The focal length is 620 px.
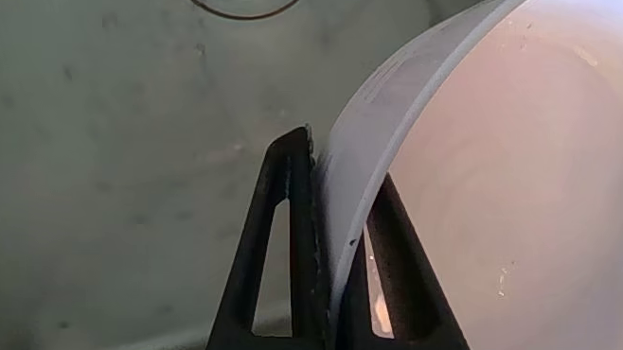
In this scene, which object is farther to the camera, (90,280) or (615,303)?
(90,280)

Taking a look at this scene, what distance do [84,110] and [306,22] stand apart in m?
0.163

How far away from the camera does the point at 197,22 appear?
1.350 feet

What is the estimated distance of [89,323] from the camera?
1.333 feet

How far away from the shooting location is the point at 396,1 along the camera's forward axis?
0.450 metres

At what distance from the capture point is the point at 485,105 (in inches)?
6.28

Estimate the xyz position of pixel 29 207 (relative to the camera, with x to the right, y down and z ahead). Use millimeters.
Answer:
(-184, 21, 389)

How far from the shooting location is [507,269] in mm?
174

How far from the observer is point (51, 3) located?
38.4cm

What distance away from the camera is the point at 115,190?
40.4cm

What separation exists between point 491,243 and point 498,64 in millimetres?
48

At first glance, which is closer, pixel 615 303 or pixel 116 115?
pixel 615 303

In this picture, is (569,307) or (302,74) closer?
(569,307)

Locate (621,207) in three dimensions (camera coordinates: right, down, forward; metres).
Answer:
(0.083, 0.009, 0.175)

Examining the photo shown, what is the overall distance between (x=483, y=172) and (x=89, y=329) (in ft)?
1.077

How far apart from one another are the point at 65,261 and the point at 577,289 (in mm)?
325

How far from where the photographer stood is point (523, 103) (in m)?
0.161

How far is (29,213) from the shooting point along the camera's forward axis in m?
0.389

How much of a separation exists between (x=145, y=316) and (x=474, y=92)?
32.4 centimetres

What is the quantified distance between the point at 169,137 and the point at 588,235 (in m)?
0.295

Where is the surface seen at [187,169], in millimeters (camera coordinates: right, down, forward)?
(-85, -4, 416)
